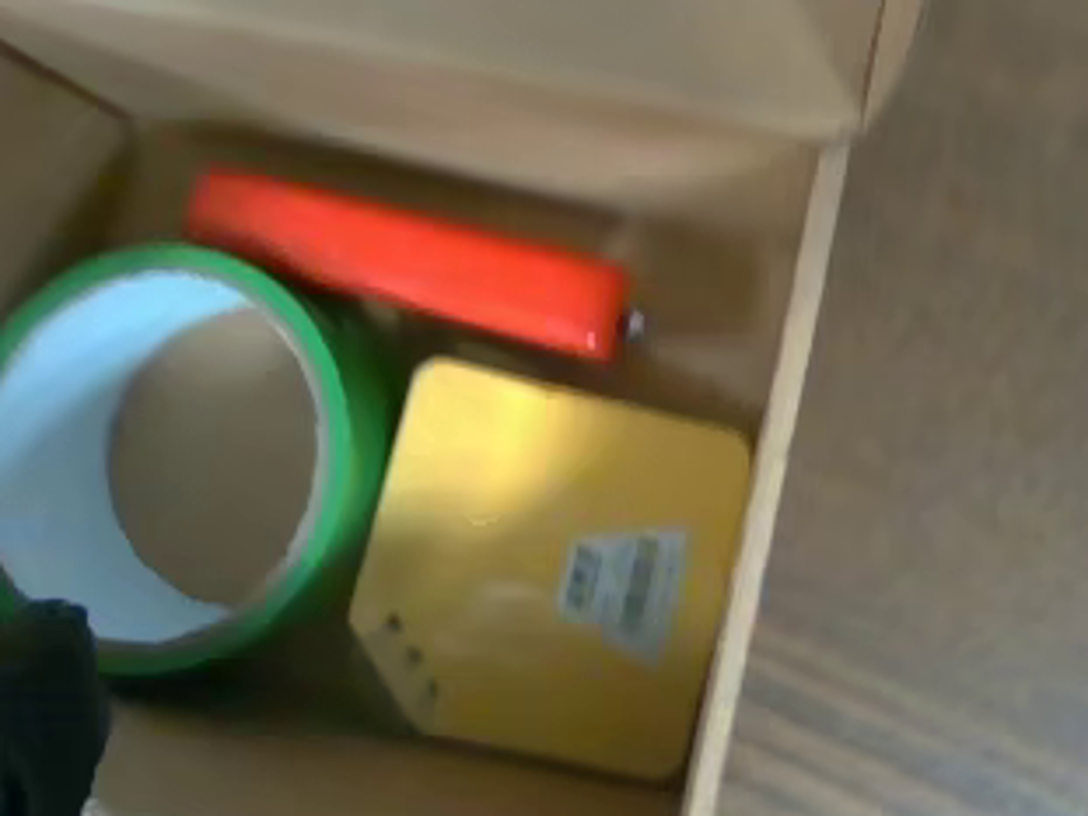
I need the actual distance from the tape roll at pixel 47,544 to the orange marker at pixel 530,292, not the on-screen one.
12.3 centimetres
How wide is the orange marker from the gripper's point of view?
2.1 centimetres
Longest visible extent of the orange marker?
10.4 centimetres
